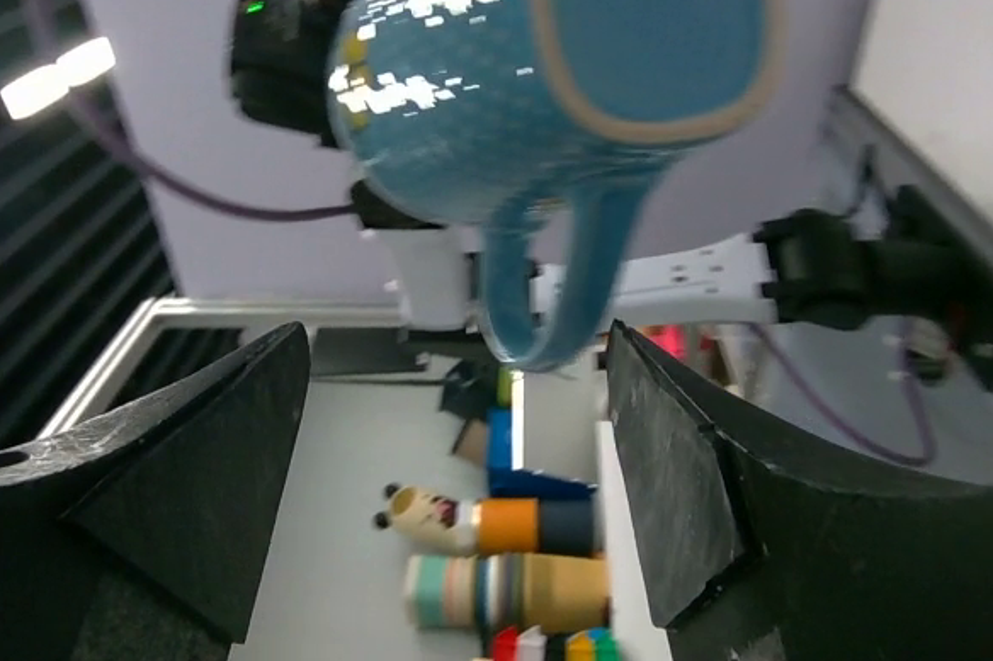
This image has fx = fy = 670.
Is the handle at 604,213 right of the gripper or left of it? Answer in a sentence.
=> That's right.
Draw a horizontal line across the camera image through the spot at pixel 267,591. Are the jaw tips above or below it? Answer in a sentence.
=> The jaw tips appear above the spot at pixel 267,591 in the camera image.
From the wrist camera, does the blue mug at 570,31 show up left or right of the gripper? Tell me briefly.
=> The blue mug at 570,31? right.
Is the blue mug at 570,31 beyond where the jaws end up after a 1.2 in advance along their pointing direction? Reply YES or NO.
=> NO
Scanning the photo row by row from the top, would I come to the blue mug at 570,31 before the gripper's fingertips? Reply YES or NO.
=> YES.
